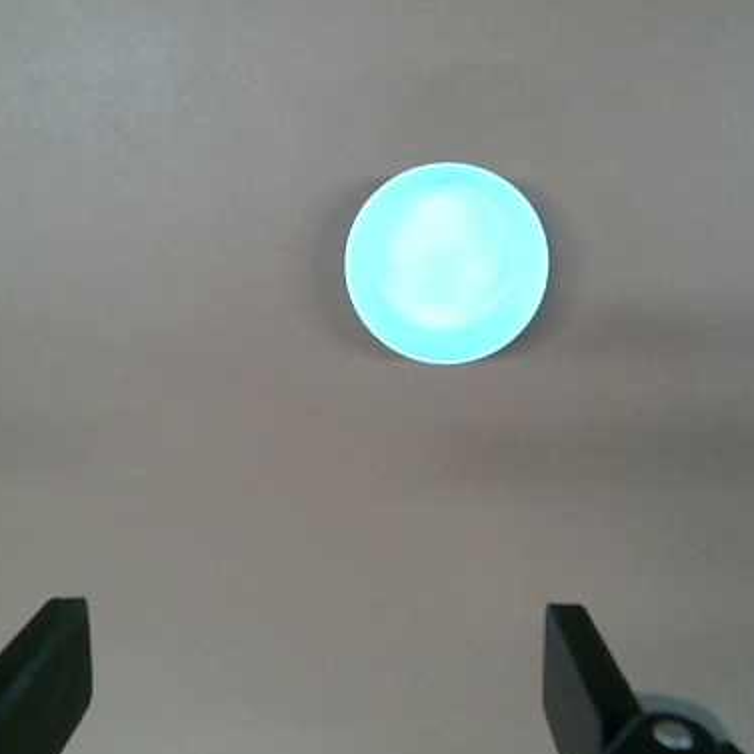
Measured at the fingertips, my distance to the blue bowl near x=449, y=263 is thirty-five centimetres.
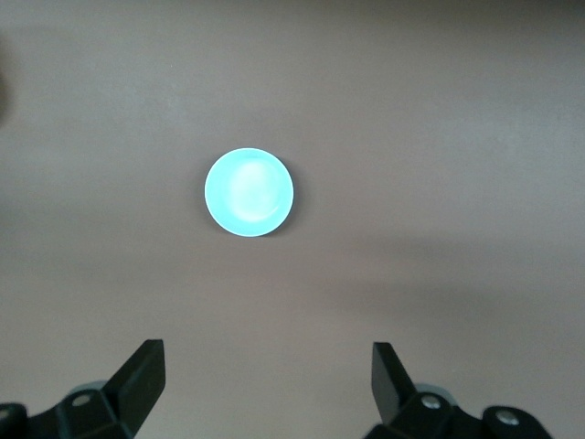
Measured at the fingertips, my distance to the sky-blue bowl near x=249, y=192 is thirty-seven centimetres.
